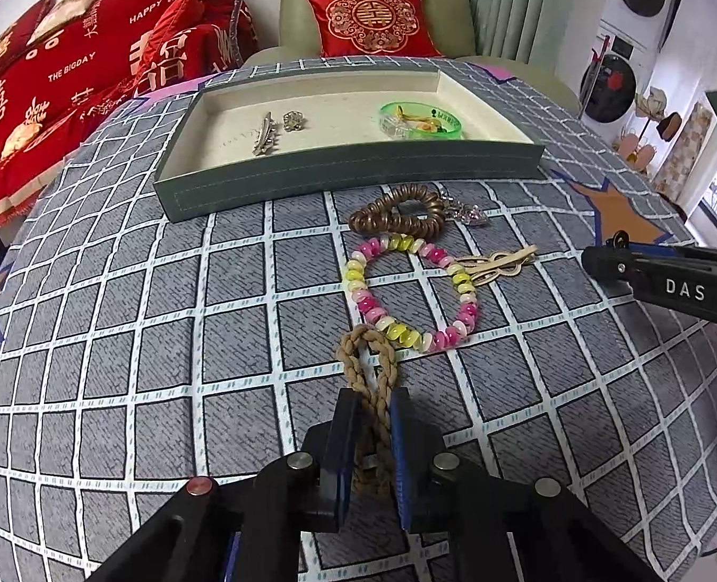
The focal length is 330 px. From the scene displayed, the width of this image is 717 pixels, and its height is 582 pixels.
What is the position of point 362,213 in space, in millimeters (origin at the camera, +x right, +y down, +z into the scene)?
(2, -45, 184)

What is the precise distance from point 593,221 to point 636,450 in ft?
0.598

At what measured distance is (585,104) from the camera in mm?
1095

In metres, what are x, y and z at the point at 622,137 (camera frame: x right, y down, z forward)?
(1.774, -1.107, 1.513)

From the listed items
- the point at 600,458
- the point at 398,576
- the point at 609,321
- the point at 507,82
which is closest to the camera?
the point at 398,576

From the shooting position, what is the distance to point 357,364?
136 millimetres

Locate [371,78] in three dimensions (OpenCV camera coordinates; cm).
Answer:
(1.2, -25.4, 33.0)

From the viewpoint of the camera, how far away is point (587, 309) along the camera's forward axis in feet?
0.526

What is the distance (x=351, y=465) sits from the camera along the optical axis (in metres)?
0.076

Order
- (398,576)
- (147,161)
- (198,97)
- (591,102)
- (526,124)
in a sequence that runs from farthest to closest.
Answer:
(591,102) > (526,124) > (198,97) > (147,161) > (398,576)

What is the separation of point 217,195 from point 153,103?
38.6cm

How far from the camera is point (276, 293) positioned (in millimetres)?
161

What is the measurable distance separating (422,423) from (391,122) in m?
0.246

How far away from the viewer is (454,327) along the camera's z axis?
0.147 metres

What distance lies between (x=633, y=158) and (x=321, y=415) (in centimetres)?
252.2

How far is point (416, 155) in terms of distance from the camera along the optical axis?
204mm

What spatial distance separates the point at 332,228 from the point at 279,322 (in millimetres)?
68

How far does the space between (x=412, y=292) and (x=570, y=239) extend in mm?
133

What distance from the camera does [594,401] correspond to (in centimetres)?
12.7

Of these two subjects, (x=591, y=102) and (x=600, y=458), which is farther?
(x=591, y=102)

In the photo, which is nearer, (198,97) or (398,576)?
(398,576)

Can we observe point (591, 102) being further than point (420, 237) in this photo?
Yes

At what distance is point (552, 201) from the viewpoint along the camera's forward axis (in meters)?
0.223
